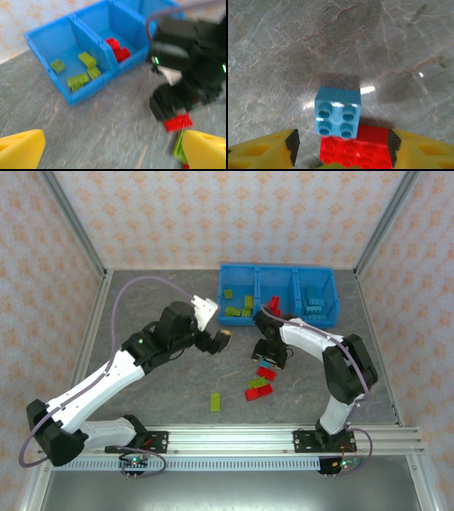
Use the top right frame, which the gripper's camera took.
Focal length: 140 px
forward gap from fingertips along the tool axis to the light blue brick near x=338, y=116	0.8 cm
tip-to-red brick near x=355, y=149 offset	right 1.0 cm, down 2.4 cm, forward 0.7 cm
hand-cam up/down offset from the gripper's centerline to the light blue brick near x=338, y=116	up 0.9 cm
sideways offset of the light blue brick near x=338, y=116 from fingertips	left 0.3 cm
